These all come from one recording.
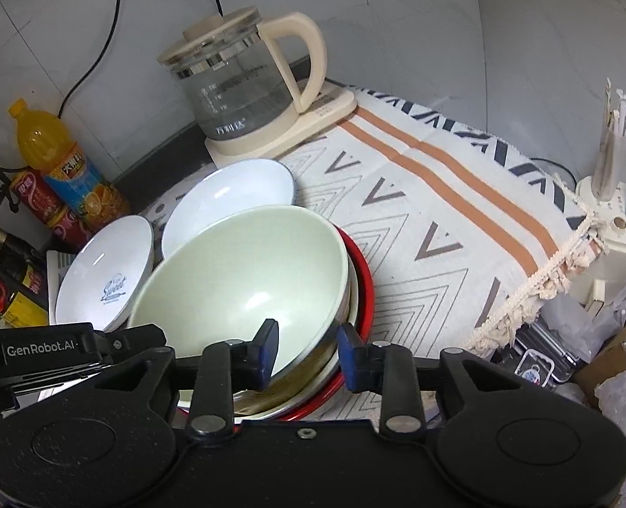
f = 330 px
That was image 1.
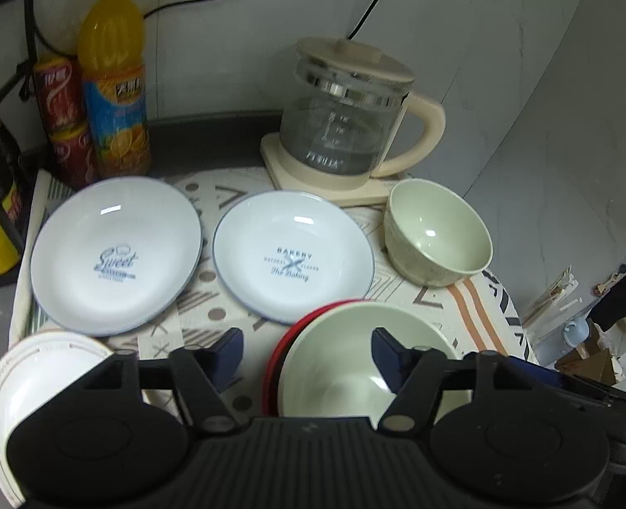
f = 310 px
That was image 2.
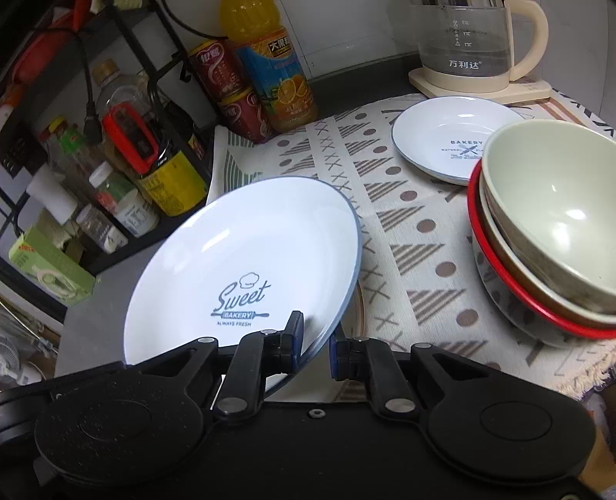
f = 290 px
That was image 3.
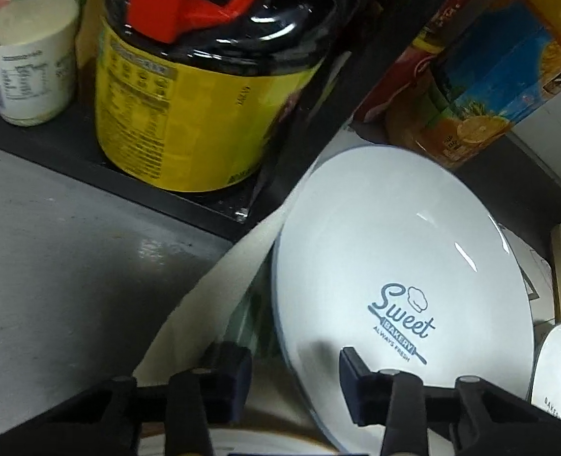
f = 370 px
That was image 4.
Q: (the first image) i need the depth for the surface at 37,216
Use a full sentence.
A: Measured from the camera, the surface at 37,216 is 41.1 centimetres away.
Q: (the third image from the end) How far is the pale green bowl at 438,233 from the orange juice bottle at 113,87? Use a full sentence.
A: The pale green bowl at 438,233 and the orange juice bottle at 113,87 are 45.4 centimetres apart.
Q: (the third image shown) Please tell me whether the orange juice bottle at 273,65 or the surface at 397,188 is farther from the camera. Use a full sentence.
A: Checking the orange juice bottle at 273,65 against the surface at 397,188, the farther from the camera turns out to be the orange juice bottle at 273,65.
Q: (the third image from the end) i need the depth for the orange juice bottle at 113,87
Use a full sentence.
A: As far as I can tell, the orange juice bottle at 113,87 is 25.1 centimetres from the camera.
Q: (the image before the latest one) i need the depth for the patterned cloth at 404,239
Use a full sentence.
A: The patterned cloth at 404,239 sits 24.7 centimetres from the camera.
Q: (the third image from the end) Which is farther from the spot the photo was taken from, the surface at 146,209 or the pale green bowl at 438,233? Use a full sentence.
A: Of the surface at 146,209 and the pale green bowl at 438,233, the one sitting further away is the pale green bowl at 438,233.
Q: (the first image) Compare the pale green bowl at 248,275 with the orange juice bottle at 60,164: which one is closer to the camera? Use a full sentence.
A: Comparing how far the pale green bowl at 248,275 and the orange juice bottle at 60,164 are from the camera, the nearer is the pale green bowl.
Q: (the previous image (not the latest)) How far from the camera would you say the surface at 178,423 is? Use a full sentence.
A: The z-distance from the camera to the surface at 178,423 is 4.6 centimetres.
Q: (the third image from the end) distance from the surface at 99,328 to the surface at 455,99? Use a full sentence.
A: The segment joining the surface at 99,328 and the surface at 455,99 has a length of 77.8 centimetres.
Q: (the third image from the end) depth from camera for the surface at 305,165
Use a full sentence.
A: Along the camera's viewing axis, the surface at 305,165 is 38.0 centimetres out.
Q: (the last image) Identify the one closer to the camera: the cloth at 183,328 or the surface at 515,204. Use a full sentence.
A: Measured from the camera, the closer of the cloth at 183,328 and the surface at 515,204 is the cloth at 183,328.
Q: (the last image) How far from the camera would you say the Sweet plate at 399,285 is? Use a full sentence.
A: From where the picture was taken, the Sweet plate at 399,285 is about 22.3 centimetres away.
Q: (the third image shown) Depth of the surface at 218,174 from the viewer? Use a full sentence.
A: From the lens, the surface at 218,174 is about 33.3 centimetres away.
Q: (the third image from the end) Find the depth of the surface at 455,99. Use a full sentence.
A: The estimated depth of the surface at 455,99 from the camera is 60.6 centimetres.
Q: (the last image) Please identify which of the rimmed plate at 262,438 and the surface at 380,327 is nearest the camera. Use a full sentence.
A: Of the rimmed plate at 262,438 and the surface at 380,327, the shallower in depth is the rimmed plate at 262,438.
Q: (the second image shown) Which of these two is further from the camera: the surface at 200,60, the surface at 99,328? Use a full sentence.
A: For the surface at 200,60 versus the surface at 99,328, the deeper object is the surface at 200,60.
